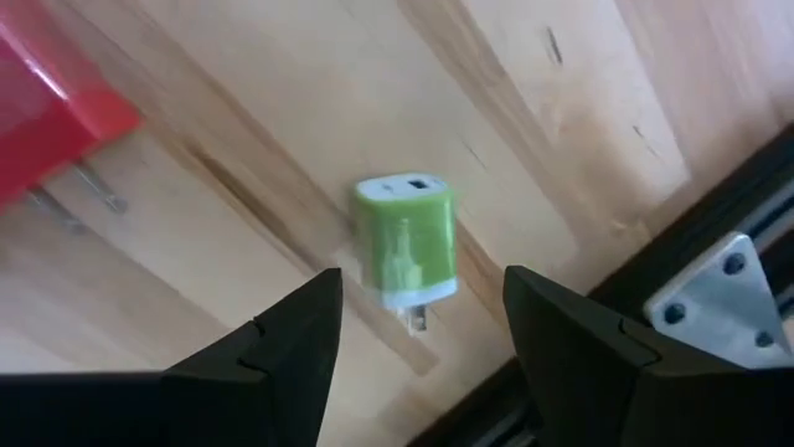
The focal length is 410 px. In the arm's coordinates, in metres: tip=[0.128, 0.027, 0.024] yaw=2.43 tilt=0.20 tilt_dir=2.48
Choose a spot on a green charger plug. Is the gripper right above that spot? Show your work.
Green charger plug: at (406, 242)
Where the gripper would land: (419, 264)
Gap right in the picture ≈ -0.004 m
Gap up in the picture ≈ 0.007 m
Picture right, in the arm's axes = (cos(yaw), sin(yaw)) = (cos(2.43), sin(2.43)) = (-0.757, 0.653)
Picture up, in the arm's axes = (-sin(yaw), cos(yaw)) = (-0.653, -0.757)
Move = gap right · picture right + gap up · picture up = -0.004 · (-0.757, 0.653) + 0.007 · (-0.653, -0.757) = (-0.002, -0.008) m
Target = tip + move = (0.128, 0.027) + (-0.002, -0.008) = (0.126, 0.019) m
Distance to move = √((-0.002)² + (-0.008)²) = 0.008 m
Lined up (within 0.02 m)? 0.008 < 0.02, so yes
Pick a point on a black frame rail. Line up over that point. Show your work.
Black frame rail: at (670, 252)
Where the gripper would land: (419, 264)
Gap right in the picture ≈ 0.114 m
Gap up in the picture ≈ -0.015 m, ignoring height (the point only appears above the landing spot because of the viewpoint)
Picture right, in the arm's axes = (cos(yaw), sin(yaw)) = (cos(2.43), sin(2.43)) = (-0.757, 0.653)
Picture up, in the arm's axes = (-sin(yaw), cos(yaw)) = (-0.653, -0.757)
Move = gap right · picture right + gap up · picture up = 0.114 · (-0.757, 0.653) + (-0.015) · (-0.653, -0.757) = (-0.077, 0.086) m
Target = tip + move = (0.128, 0.027) + (-0.077, 0.086) = (0.051, 0.113) m
Distance to move = √((-0.077)² + 0.086²) = 0.115 m
Lined up before the move (within 0.02 m)? 0.115 ≥ 0.02, so no
